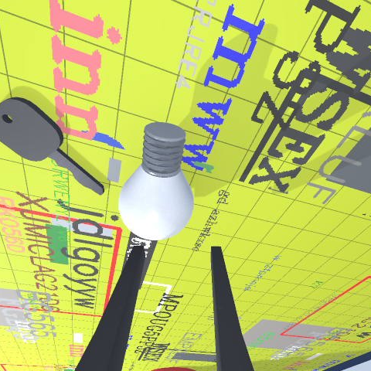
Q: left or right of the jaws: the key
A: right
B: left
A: B: left
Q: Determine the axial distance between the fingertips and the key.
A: 17 millimeters
